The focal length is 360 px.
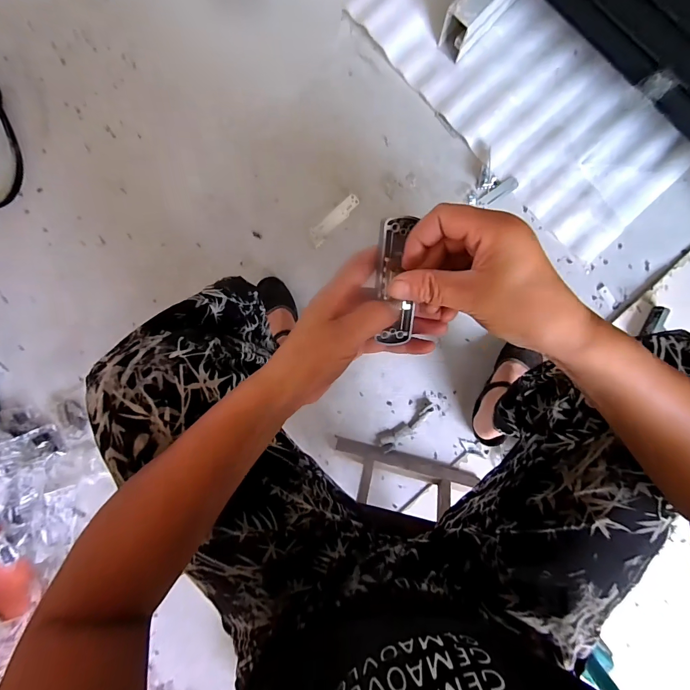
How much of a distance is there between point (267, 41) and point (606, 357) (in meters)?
0.934

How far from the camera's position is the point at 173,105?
78.2cm

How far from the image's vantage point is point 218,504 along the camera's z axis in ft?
0.992

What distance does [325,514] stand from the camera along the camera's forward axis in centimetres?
41.5

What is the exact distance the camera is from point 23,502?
81.1 cm

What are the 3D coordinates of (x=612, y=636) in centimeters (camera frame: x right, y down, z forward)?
(60.5, 65.2, 83.0)

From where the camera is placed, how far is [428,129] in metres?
0.767

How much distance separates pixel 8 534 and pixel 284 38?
4.010ft

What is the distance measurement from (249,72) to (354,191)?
0.345 m

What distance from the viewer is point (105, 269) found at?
0.825m

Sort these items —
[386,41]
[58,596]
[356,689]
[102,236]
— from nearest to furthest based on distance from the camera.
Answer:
[356,689] < [58,596] < [386,41] < [102,236]

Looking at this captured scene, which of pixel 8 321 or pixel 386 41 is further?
pixel 8 321

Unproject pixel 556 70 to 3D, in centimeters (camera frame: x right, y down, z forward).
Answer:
(46.8, -60.9, 74.7)

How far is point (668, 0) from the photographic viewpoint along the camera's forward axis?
51.6 cm

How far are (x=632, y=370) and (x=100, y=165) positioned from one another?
1011 mm

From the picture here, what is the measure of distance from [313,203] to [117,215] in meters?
0.428

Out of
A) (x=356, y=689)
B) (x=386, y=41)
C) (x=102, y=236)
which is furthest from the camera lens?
(x=102, y=236)

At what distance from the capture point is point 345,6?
746 mm

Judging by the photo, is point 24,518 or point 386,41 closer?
point 386,41

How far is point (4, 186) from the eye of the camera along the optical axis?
2.690 feet

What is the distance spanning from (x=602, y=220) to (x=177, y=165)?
3.073 feet

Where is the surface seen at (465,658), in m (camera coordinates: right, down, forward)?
(0.071, 0.181, 0.220)
